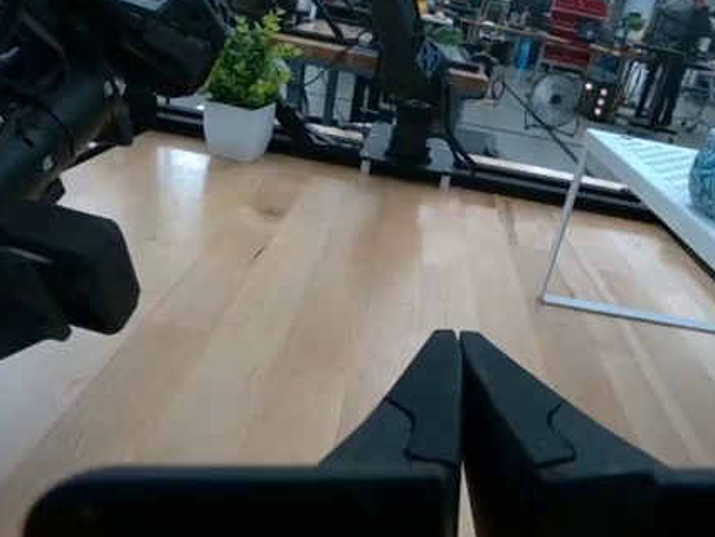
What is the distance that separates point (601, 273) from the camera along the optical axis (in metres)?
0.541

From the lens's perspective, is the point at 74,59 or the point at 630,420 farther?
the point at 630,420

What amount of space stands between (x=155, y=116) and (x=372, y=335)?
1.677 feet

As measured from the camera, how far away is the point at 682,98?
139.59 inches

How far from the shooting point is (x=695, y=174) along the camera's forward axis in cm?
25.2

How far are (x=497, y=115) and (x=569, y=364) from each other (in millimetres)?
3689

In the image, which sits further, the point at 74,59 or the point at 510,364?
the point at 74,59

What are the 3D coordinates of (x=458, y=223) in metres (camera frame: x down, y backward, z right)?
(-0.051, -0.605, 0.114)

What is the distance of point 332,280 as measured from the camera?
1.491 feet

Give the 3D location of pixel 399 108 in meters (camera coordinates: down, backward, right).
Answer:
(-0.204, -0.690, 0.055)

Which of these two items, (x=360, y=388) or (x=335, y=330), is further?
(x=335, y=330)

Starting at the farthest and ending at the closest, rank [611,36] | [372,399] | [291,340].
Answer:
[611,36] → [291,340] → [372,399]

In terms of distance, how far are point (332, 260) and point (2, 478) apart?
284 millimetres

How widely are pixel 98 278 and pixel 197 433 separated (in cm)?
10.6

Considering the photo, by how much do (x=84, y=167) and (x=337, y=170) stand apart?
0.922ft

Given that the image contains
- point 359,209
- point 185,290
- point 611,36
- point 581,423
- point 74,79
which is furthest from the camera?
point 611,36

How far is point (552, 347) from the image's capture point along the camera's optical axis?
408 mm

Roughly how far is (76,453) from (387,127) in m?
0.621

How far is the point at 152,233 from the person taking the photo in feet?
1.586

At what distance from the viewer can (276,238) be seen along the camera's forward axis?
51.1 centimetres

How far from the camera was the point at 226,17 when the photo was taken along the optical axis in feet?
1.097

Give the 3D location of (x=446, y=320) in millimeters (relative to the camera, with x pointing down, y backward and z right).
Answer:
(41, -422, 70)

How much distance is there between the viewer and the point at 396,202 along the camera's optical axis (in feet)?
2.087
